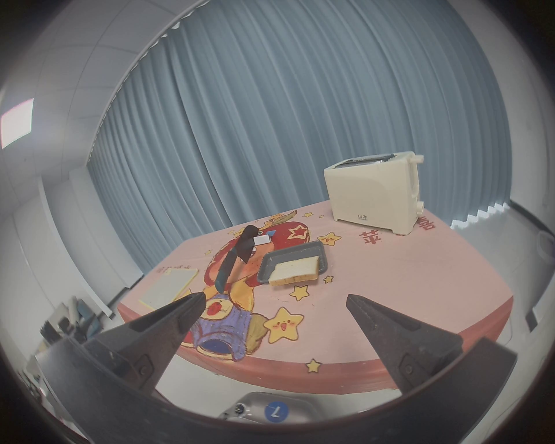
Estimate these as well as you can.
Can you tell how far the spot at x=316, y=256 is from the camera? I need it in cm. 30.7
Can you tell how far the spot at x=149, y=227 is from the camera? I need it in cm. 177.0
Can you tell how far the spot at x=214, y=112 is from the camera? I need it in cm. 96.1
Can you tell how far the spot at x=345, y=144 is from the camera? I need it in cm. 91.2
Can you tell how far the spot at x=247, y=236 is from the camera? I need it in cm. 45.5
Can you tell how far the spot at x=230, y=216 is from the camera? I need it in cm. 129.9
